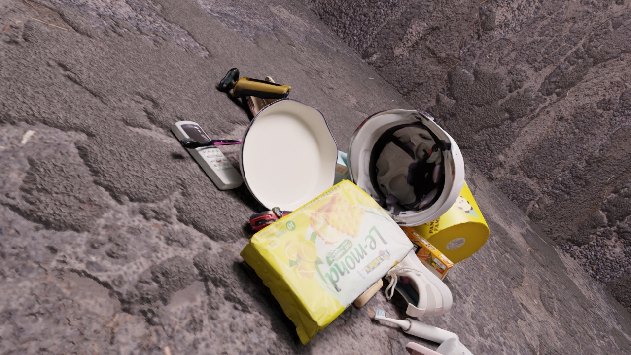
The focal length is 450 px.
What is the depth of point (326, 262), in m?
0.640
